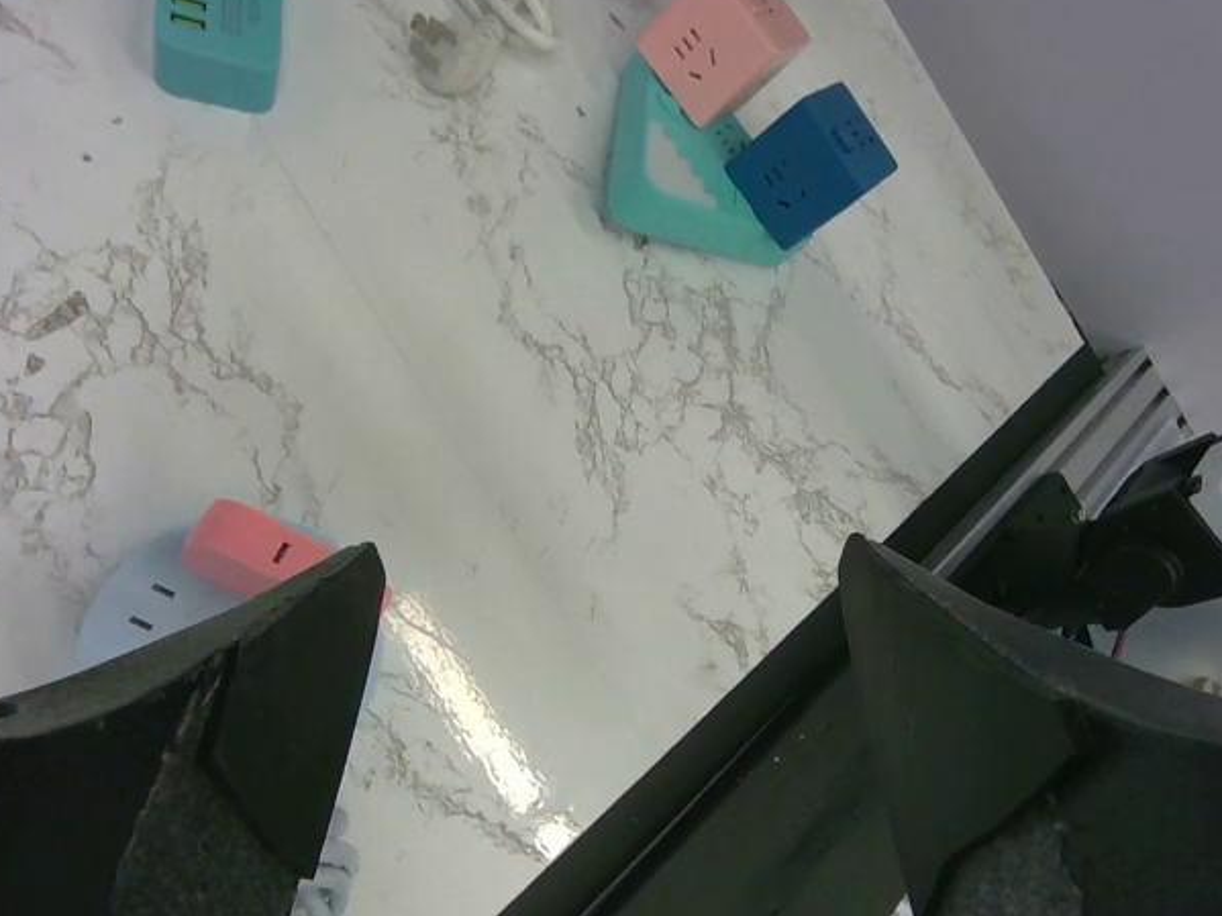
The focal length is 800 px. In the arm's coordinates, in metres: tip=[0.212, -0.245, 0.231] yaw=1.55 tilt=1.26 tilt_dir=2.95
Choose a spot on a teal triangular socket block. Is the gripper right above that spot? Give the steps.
Teal triangular socket block: pixel (672, 194)
Where the gripper would land: (376, 664)
Gap right in the image ≈ 0.117 m
Gap up in the image ≈ 0.236 m
Image right, in the arm's axes = (cos(yaw), sin(yaw)) = (cos(1.55), sin(1.55)) = (0.021, 1.000)
Image up, in the arm's axes = (-sin(yaw), cos(yaw)) = (-1.000, 0.021)
Move = gap right * image right + gap up * image up = 0.117 * (0.021, 1.000) + 0.236 * (-1.000, 0.021) = (-0.234, 0.122) m
New position = tip + move = (0.212, -0.245) + (-0.234, 0.122) = (-0.022, -0.123) m
Distance to move = sqrt((-0.234)^2 + 0.122^2) = 0.264 m
Lined up (within 0.02 m)? 0.264 >= 0.02, so no
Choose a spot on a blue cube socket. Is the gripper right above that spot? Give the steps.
Blue cube socket: pixel (821, 156)
Where the gripper would land: (376, 664)
Gap right in the image ≈ 0.182 m
Gap up in the image ≈ 0.253 m
Image right, in the arm's axes = (cos(yaw), sin(yaw)) = (cos(1.55), sin(1.55)) = (0.021, 1.000)
Image up, in the arm's axes = (-sin(yaw), cos(yaw)) = (-1.000, 0.021)
Move = gap right * image right + gap up * image up = 0.182 * (0.021, 1.000) + 0.253 * (-1.000, 0.021) = (-0.249, 0.187) m
New position = tip + move = (0.212, -0.245) + (-0.249, 0.187) = (-0.037, -0.058) m
Distance to move = sqrt((-0.249)^2 + 0.187^2) = 0.311 m
Lined up (within 0.02 m)? 0.311 >= 0.02, so no
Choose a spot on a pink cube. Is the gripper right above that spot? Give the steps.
Pink cube: pixel (725, 33)
Where the gripper would land: (376, 664)
Gap right in the image ≈ 0.128 m
Gap up in the image ≈ 0.313 m
Image right, in the arm's axes = (cos(yaw), sin(yaw)) = (cos(1.55), sin(1.55)) = (0.021, 1.000)
Image up, in the arm's axes = (-sin(yaw), cos(yaw)) = (-1.000, 0.021)
Move = gap right * image right + gap up * image up = 0.128 * (0.021, 1.000) + 0.313 * (-1.000, 0.021) = (-0.310, 0.135) m
New position = tip + move = (0.212, -0.245) + (-0.310, 0.135) = (-0.098, -0.110) m
Distance to move = sqrt((-0.310)^2 + 0.135^2) = 0.338 m
Lined up (within 0.02 m)? 0.338 >= 0.02, so no
